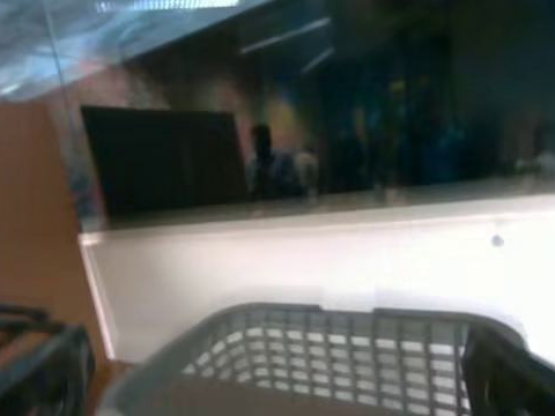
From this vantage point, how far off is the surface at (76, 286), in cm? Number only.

107.5

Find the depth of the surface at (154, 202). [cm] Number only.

113.0

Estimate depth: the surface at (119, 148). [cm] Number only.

115.7

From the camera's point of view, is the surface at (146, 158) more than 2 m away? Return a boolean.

false

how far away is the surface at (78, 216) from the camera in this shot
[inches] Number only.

43.4

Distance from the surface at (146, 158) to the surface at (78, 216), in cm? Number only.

26.1

